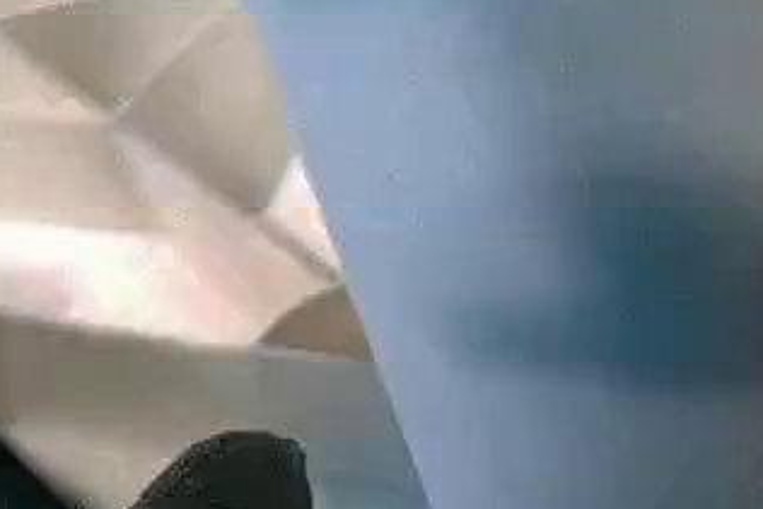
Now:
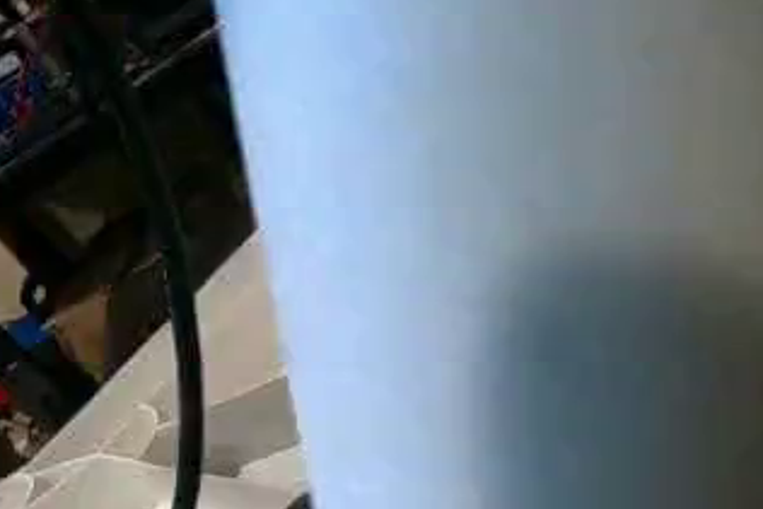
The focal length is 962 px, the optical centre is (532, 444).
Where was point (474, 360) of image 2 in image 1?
moved
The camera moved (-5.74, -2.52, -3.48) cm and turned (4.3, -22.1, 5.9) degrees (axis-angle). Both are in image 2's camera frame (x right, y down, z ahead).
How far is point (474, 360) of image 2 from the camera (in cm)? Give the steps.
Match in image 1: it moved, so can't triangulate
Depth ≈ 5.7 cm
